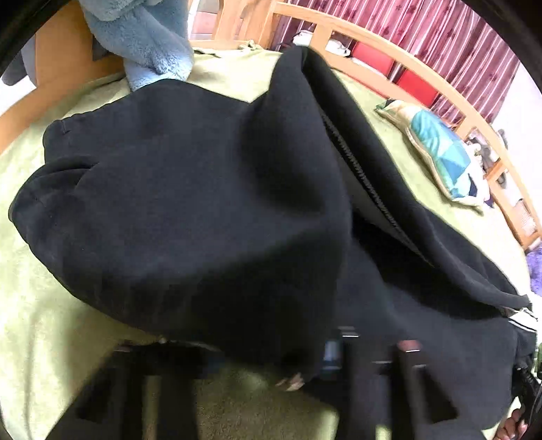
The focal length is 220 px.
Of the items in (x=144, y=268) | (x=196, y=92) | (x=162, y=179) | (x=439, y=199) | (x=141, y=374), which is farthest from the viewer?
(x=439, y=199)

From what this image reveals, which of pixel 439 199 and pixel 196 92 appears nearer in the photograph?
pixel 196 92

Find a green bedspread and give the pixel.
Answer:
(32, 308)

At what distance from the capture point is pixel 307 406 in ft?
0.253

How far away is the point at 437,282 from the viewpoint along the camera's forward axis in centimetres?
13.9

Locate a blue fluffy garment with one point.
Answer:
[143,36]

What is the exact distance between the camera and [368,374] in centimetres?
5.3

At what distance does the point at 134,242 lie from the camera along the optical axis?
84 millimetres

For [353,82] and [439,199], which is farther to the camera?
[353,82]

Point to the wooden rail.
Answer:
[381, 39]

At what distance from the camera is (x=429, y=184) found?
1.025 ft

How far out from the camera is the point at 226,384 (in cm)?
7.8

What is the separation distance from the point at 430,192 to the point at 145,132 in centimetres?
40.1

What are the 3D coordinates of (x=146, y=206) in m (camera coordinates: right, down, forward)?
(-0.065, -0.008, 0.099)

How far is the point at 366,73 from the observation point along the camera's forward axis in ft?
1.934

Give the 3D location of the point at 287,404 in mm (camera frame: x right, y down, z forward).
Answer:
(9, 90, 77)

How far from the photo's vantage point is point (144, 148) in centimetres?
13.1

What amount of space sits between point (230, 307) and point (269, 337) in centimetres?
2.0

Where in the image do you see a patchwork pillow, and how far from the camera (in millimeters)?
(440, 155), 306 millimeters

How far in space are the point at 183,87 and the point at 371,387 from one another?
304 millimetres

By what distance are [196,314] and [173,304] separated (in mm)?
10
